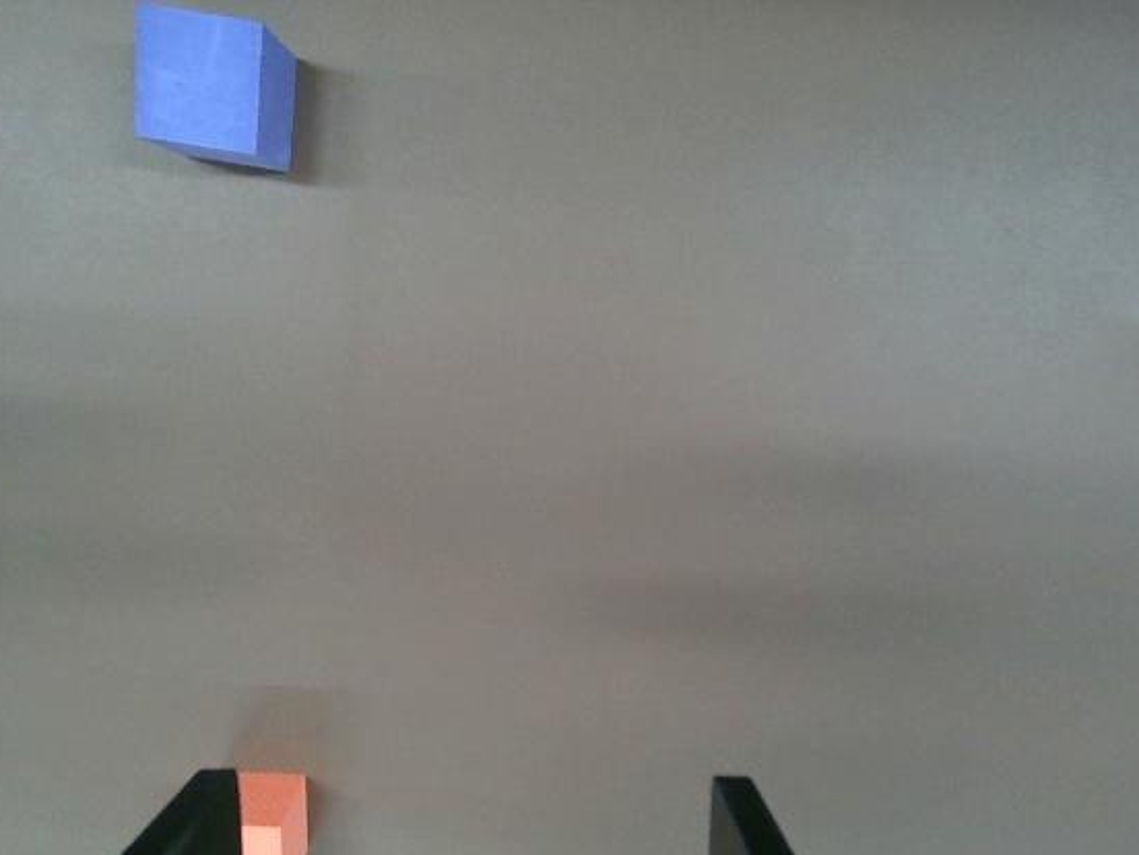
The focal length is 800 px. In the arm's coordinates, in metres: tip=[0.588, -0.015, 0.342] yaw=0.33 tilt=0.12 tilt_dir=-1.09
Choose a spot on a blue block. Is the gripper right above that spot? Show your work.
Blue block: pixel (215, 77)
Spot straight below the gripper: (502, 467)
Gap right in the image ≈ -0.134 m
Gap up in the image ≈ 0.209 m
Image right, in the arm's axes = (cos(yaw), sin(yaw)) = (cos(0.33), sin(0.33)) = (0.946, 0.324)
Image up, in the arm's axes = (-sin(yaw), cos(yaw)) = (-0.324, 0.946)
Move = gap right × image right + gap up × image up = -0.134 × (0.946, 0.324) + 0.209 × (-0.324, 0.946) = (-0.194, 0.154) m
New position = tip + move = (0.588, -0.015) + (-0.194, 0.154) = (0.394, 0.139) m
Length of the move = √((-0.194)² + 0.154²) = 0.248 m
Lined up (within 0.02 m)? 0.248 ≥ 0.02, so no
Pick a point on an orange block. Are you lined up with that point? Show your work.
Orange block: pixel (275, 814)
Spot straight below the gripper: (502, 467)
Gap right in the image ≈ -0.151 m
Gap up in the image ≈ -0.218 m
Image right, in the arm's axes = (cos(yaw), sin(yaw)) = (cos(0.33), sin(0.33)) = (0.946, 0.324)
Image up, in the arm's axes = (-sin(yaw), cos(yaw)) = (-0.324, 0.946)
Move = gap right × image right + gap up × image up = -0.151 × (0.946, 0.324) + (-0.218) × (-0.324, 0.946) = (-0.072, -0.255) m
New position = tip + move = (0.588, -0.015) + (-0.072, -0.255) = (0.516, -0.270) m
Length of the move = √((-0.072)² + (-0.255)²) = 0.265 m
Lined up (within 0.02 m)? 0.265 ≥ 0.02, so no
